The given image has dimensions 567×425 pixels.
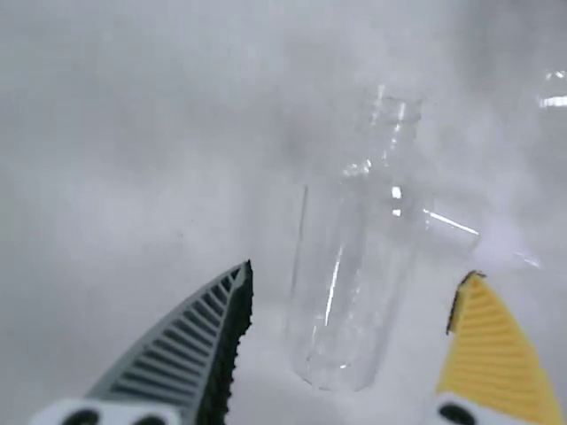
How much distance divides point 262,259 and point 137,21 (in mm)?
100

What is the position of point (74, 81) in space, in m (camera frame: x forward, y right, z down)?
(0.137, -0.072, -0.045)

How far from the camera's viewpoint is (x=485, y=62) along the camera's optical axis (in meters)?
0.136

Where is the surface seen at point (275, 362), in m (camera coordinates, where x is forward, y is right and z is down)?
(0.202, -0.005, 0.075)

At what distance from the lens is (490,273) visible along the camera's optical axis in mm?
178

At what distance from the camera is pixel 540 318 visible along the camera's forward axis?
19.2 centimetres

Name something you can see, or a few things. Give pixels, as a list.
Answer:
- topless clear bottle (359, 283)

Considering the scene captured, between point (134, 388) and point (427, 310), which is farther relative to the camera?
point (427, 310)

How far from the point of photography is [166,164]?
0.152 metres

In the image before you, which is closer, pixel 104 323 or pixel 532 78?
pixel 532 78

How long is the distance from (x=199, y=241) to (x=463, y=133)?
0.112 metres

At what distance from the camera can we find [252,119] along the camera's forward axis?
14.4cm

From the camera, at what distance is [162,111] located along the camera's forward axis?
0.468ft

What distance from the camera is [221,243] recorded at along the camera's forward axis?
0.169 m

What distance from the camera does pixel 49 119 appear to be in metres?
0.144

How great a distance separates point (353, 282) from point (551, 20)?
0.120 meters

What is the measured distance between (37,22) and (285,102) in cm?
8.4
